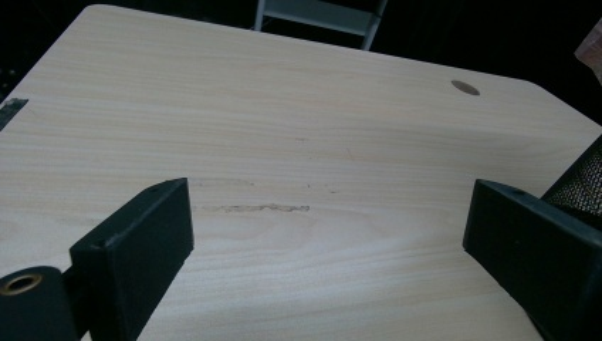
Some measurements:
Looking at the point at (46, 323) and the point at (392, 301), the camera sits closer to the point at (46, 323).
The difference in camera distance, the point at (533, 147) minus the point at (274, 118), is 96 millimetres.
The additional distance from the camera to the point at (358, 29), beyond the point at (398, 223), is 1679 millimetres.
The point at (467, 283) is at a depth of 210 millimetres.
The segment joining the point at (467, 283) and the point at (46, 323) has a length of 230 millimetres.
